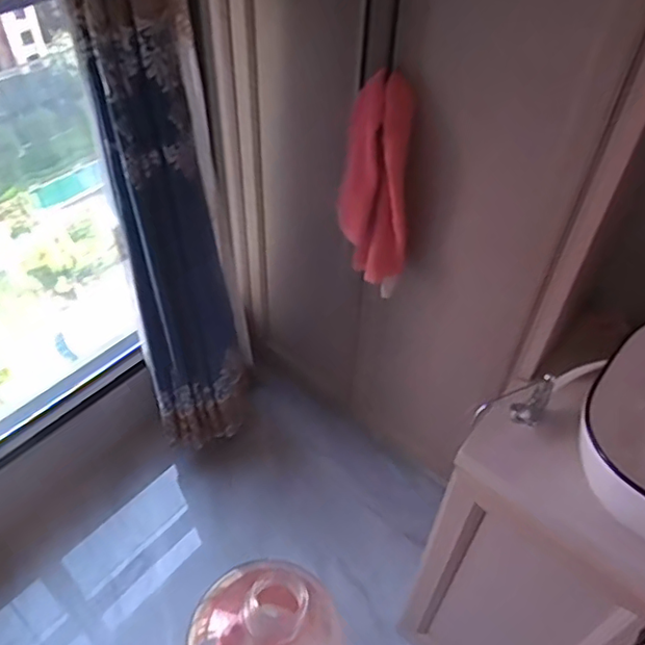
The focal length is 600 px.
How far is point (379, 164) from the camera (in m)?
1.025
